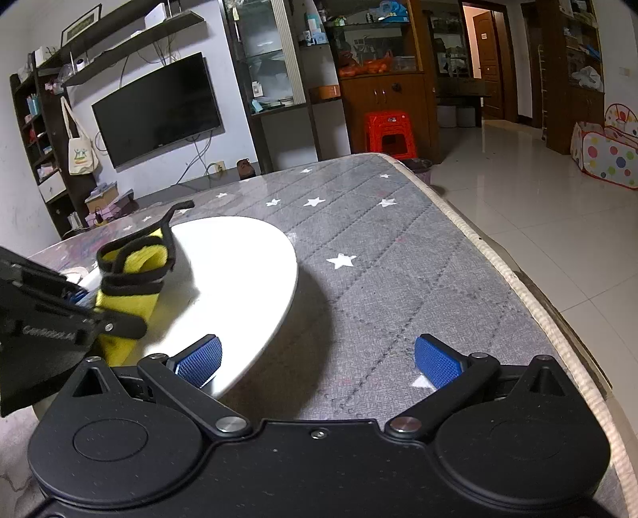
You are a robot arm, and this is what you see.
the spot at pixel [333, 73] depth - 1.82 m
the spot at pixel [385, 165] depth - 0.43 m
the spot at pixel [167, 309] depth - 0.22 m
the spot at pixel [119, 159] depth - 2.04 m
the spot at pixel [486, 170] depth - 2.06 m
